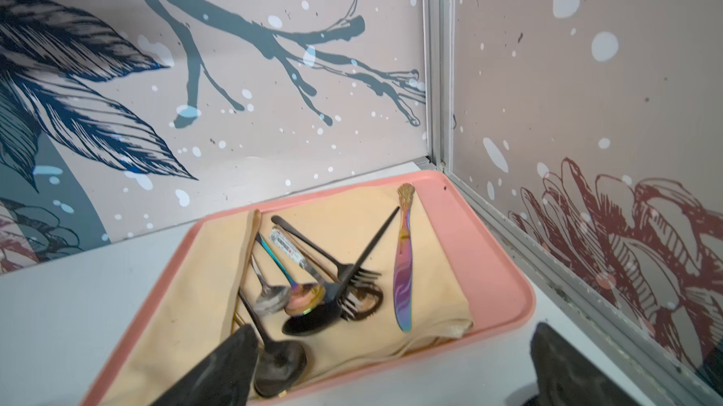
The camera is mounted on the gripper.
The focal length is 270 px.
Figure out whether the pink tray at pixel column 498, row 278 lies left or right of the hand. right
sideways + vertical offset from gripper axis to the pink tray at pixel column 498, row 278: 112 mm to the right, 122 mm down
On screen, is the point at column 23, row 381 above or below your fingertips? below
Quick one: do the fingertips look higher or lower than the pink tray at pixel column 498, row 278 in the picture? lower
